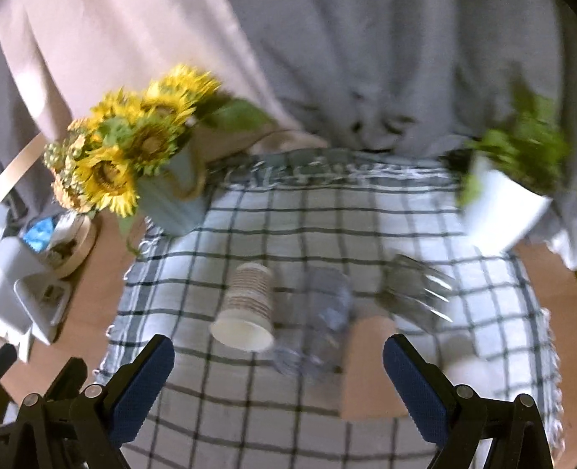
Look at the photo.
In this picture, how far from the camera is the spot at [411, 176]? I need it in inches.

18

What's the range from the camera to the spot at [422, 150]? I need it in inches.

17

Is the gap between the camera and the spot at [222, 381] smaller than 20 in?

Yes

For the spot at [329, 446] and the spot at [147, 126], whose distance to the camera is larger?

spot at [147, 126]

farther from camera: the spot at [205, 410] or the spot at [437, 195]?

spot at [437, 195]

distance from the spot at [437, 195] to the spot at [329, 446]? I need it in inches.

18

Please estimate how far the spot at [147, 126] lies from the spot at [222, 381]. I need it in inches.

13

